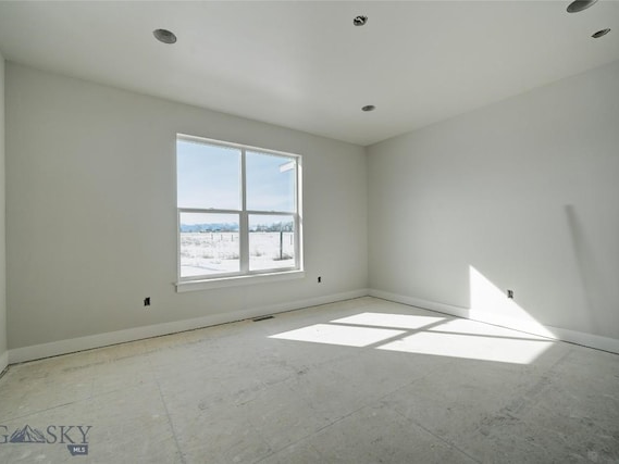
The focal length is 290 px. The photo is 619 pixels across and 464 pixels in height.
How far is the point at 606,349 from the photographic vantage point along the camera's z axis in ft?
9.35

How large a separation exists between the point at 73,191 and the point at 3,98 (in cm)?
94

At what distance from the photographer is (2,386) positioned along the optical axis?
2.26 meters

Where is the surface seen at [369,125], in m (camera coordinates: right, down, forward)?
(0.91, -1.63, 4.43)

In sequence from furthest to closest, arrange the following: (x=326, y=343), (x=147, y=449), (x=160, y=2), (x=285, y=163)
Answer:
(x=285, y=163)
(x=326, y=343)
(x=160, y=2)
(x=147, y=449)

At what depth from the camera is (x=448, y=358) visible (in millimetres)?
2746

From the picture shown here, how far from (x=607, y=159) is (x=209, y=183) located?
4.38 meters

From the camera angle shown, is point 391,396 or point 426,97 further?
point 426,97

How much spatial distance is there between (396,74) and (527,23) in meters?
1.08

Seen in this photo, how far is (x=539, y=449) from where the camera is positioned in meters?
1.60

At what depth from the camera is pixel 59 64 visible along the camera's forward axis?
8.95 feet

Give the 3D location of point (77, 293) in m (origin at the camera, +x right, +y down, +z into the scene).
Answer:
(-2.36, 0.63, 2.94)

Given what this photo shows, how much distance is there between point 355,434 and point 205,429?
2.99 feet

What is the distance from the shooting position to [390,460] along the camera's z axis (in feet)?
5.02

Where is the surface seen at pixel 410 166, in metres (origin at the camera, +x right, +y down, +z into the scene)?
(1.64, -1.06, 4.72)

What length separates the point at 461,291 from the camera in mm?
4044

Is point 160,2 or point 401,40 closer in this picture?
point 160,2

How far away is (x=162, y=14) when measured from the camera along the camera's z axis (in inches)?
85.0

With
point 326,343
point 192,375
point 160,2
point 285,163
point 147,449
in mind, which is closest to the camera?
point 147,449

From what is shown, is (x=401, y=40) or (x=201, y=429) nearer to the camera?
(x=201, y=429)

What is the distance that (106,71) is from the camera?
2.85 meters

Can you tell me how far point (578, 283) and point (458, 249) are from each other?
130cm

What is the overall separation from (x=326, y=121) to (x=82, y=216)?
10.6 feet
